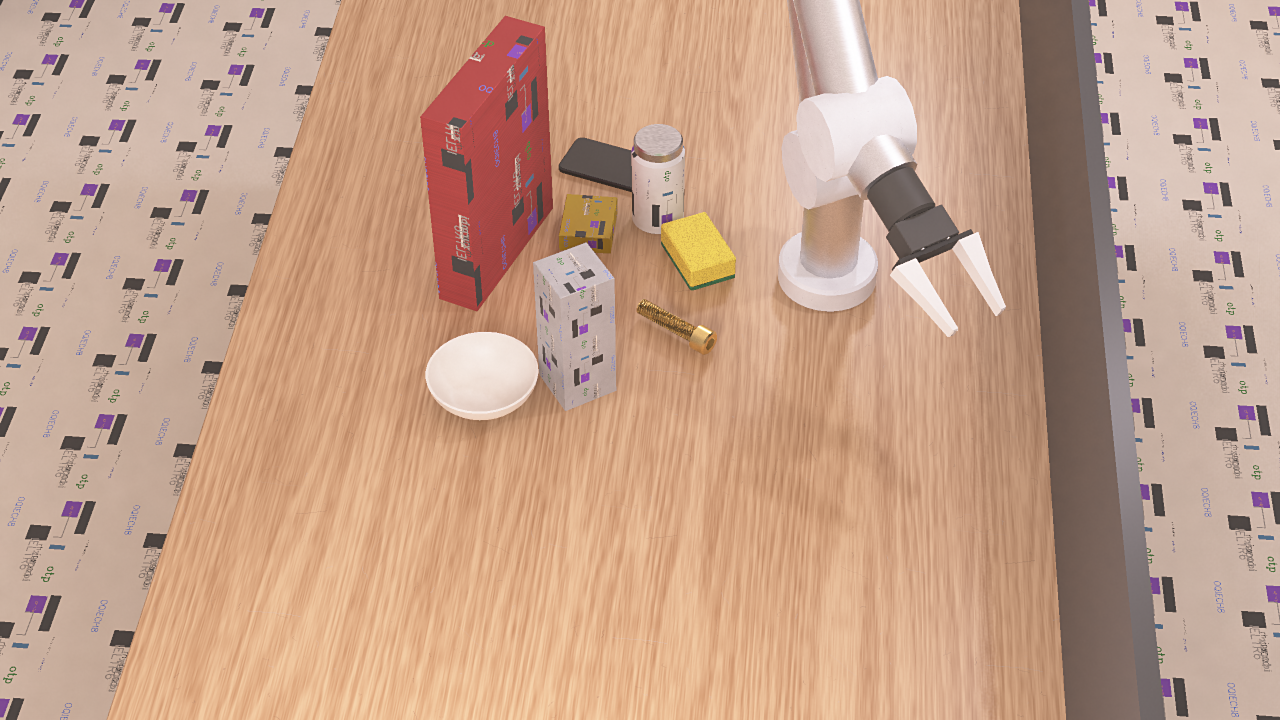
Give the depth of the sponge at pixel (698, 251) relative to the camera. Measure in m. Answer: 2.46 meters
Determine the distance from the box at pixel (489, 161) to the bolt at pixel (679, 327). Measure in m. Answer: 0.30 meters
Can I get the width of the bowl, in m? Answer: 0.13 meters
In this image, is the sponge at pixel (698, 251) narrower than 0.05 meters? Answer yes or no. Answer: No
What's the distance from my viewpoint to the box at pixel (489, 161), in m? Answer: 2.33 meters
